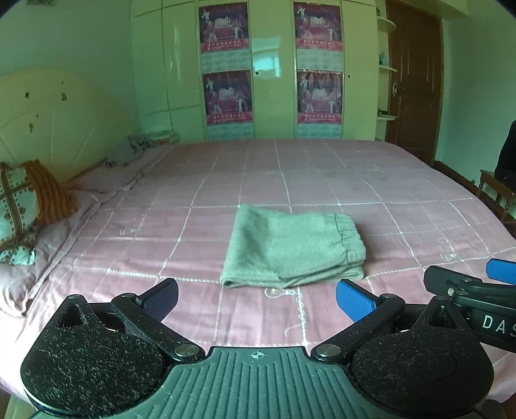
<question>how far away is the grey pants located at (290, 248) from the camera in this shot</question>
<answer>Approx. 20.1 inches.</answer>
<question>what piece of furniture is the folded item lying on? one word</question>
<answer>bed</answer>
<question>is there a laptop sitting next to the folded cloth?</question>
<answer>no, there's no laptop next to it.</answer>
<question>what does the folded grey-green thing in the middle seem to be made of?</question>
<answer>it seems to be made of soft fabric.</answer>
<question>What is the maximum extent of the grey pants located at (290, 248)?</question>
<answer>Approx. 11.6 inches.</answer>
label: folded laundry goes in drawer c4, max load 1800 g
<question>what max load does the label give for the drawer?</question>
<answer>1800 g</answer>
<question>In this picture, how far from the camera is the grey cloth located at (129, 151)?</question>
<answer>Approx. 47.1 inches.</answer>
